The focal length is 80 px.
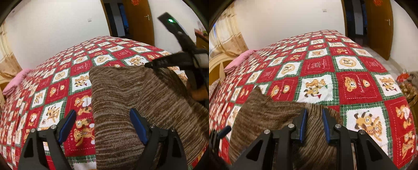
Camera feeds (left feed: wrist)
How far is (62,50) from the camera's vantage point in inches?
64.59

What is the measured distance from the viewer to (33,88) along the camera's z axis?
0.330 metres

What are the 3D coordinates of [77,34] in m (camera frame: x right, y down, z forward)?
(-0.609, -1.340, 1.549)

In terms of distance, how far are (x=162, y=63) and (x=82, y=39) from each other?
206.6cm

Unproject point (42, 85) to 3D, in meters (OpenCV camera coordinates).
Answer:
(-0.281, -0.019, 0.300)

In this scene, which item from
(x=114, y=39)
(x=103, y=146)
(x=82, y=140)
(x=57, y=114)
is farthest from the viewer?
(x=114, y=39)

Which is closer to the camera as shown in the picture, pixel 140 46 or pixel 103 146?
pixel 103 146

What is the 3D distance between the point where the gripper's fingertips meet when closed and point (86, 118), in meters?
0.038

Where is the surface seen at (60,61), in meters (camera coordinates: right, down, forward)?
(-0.295, -0.197, 0.496)

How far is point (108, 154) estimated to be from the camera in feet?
0.224

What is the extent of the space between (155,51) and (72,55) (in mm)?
524

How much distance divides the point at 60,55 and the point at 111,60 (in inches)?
26.97

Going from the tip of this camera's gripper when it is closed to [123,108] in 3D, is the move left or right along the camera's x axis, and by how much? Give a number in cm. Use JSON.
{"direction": "right", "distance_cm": 3.4}

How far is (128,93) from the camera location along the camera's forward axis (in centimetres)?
14.9

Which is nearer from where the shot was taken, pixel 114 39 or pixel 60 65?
pixel 60 65

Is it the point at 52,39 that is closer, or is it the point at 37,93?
the point at 37,93

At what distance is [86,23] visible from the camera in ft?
4.803

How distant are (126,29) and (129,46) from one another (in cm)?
407.6

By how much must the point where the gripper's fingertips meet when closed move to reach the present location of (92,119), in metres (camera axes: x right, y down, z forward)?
(-0.018, 0.022, 0.009)

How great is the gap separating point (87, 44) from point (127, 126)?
0.785 m

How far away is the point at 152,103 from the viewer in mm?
116

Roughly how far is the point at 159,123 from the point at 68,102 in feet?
0.656

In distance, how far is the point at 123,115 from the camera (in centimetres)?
11.1

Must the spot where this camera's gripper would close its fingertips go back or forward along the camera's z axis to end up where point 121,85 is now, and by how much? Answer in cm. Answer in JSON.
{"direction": "forward", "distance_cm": 3.1}

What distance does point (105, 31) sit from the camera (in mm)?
1722

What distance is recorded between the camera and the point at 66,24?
4.273 feet

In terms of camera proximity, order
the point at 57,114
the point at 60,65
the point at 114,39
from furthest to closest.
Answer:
the point at 114,39, the point at 60,65, the point at 57,114
